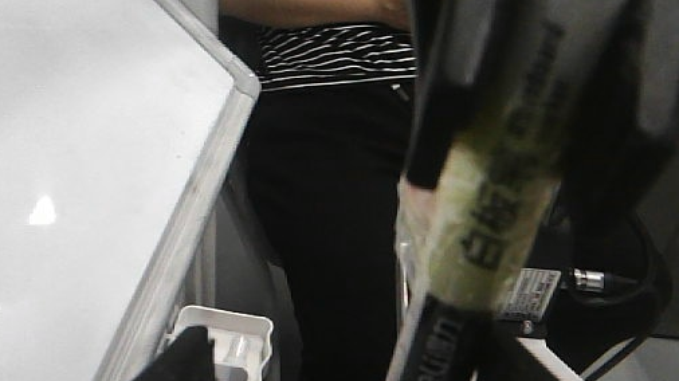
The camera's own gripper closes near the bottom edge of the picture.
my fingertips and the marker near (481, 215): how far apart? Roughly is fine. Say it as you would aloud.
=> Four centimetres.
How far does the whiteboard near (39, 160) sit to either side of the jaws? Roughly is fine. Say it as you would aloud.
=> Left fourteen centimetres.
